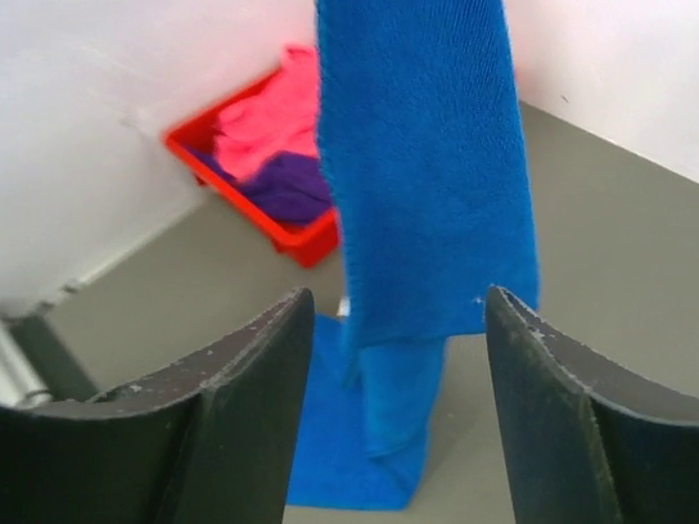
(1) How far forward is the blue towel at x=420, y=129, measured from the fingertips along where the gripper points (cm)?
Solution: 6.5 centimeters more.
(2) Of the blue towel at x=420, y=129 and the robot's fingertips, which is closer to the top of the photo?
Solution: The blue towel at x=420, y=129 is closer to the top edge than the robot's fingertips.
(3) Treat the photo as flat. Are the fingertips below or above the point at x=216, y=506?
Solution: In the photo, the fingertips are above the point at x=216, y=506.
